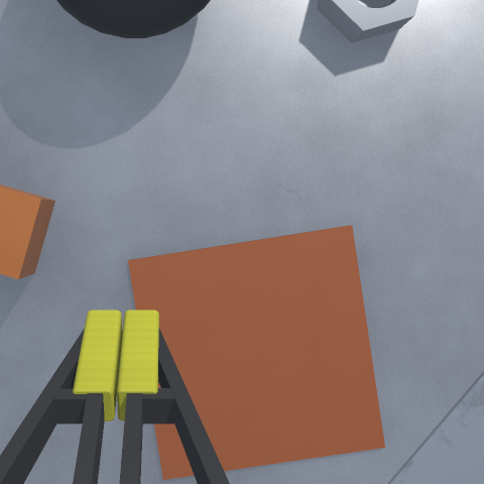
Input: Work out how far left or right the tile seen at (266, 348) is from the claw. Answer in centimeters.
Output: 4.8 cm to the right.
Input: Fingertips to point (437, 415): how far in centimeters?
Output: ~15.9 cm.
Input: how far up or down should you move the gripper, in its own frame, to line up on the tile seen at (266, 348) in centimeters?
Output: 6.6 cm down.
